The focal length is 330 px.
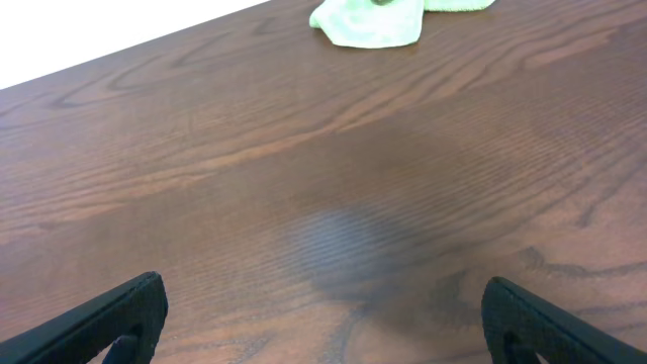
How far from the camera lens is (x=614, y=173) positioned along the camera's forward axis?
277mm

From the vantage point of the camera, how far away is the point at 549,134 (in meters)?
0.310

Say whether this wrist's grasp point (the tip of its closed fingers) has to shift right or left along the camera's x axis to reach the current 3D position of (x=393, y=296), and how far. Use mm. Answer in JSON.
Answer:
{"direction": "right", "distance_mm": 57}

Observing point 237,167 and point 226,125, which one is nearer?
point 237,167

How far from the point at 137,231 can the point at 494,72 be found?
1.394 ft

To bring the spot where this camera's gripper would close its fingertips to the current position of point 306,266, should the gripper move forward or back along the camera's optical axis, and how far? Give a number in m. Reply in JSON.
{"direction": "forward", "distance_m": 0.185}

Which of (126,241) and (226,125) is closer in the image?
(126,241)

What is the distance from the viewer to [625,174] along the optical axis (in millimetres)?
274

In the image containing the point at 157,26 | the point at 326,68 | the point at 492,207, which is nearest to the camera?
the point at 492,207

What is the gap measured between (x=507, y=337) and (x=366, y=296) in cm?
18.1

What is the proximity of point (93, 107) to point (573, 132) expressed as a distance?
1.985ft

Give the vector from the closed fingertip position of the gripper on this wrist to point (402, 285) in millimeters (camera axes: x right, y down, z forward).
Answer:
(65, 47, 162)

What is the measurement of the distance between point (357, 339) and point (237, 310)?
0.330 feet

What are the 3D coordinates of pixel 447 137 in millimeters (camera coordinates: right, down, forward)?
(128, -44, 331)

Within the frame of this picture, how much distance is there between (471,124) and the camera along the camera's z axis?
0.334 meters

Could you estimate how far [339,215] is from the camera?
0.993 ft

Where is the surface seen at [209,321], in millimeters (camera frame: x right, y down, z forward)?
(-91, 115, 268)

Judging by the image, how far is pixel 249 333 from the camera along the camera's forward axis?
0.257 metres

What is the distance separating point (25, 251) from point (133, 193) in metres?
0.124

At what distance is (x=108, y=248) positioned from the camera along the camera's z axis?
1.082 feet

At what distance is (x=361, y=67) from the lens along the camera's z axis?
419 millimetres

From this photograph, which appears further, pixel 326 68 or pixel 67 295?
pixel 326 68

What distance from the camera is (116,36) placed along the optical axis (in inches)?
22.09

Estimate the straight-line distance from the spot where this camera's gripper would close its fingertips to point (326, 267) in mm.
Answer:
186

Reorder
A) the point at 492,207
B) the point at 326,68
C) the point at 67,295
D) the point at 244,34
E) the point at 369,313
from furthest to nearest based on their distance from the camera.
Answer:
1. the point at 244,34
2. the point at 326,68
3. the point at 67,295
4. the point at 492,207
5. the point at 369,313

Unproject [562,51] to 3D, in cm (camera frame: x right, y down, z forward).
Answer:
(27.6, -14.8, 37.0)

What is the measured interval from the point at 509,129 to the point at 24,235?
52.9 cm
